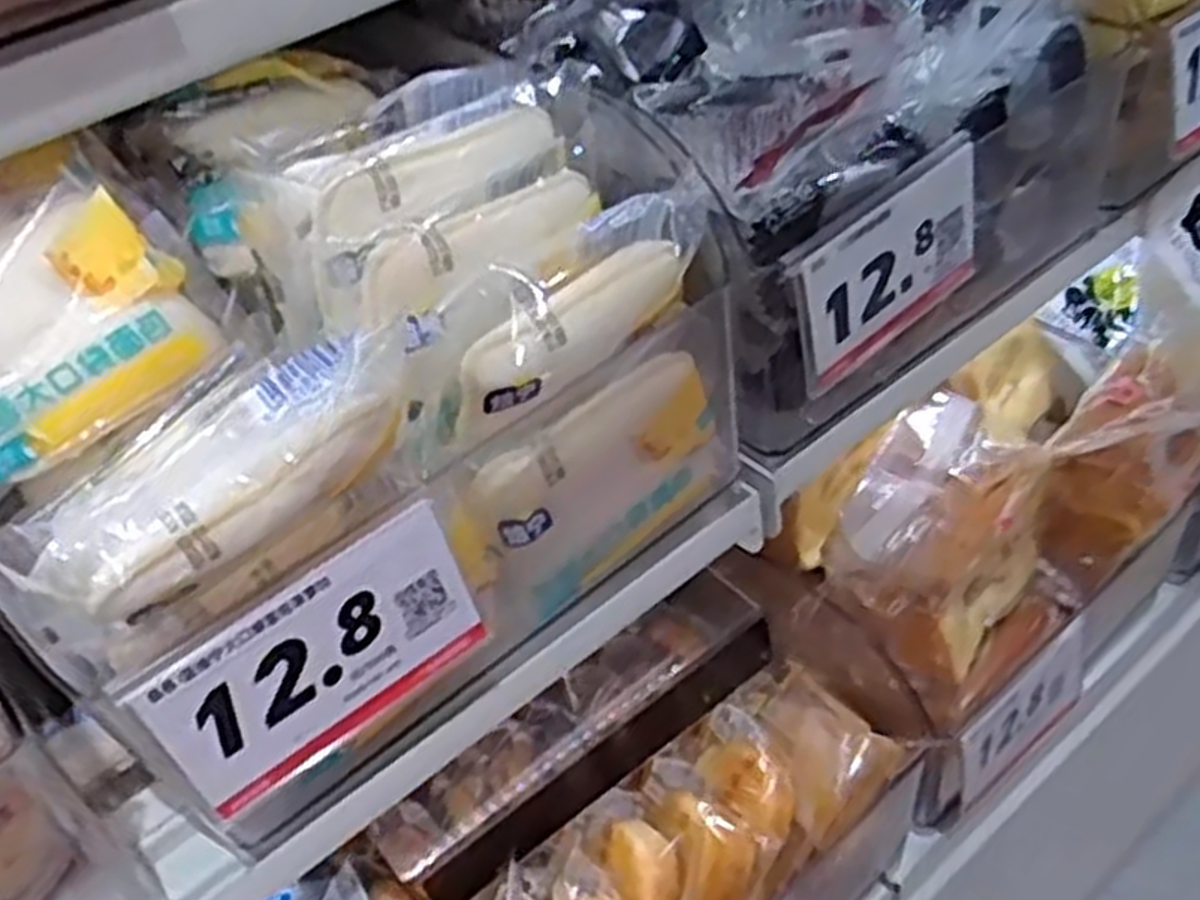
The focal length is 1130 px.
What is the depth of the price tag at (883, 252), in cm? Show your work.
Opposite edges: (970, 142), (811, 398)
True size ≈ 11.8 cm
Size in pixels = sqrt((970 - 811)^2 + (398 - 142)^2) = 301 px
Depth = focal length * true size / size in pixels = 1130 * 11.8 / 301 = 44.3 cm
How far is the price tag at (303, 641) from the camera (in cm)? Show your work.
Opposite edges: (172, 760), (460, 568)
True size ≈ 10.2 cm
Size in pixels = sqrt((460 - 172)^2 + (760 - 568)^2) = 346 px
Depth = focal length * true size / size in pixels = 1130 * 10.2 / 346 = 33.3 cm
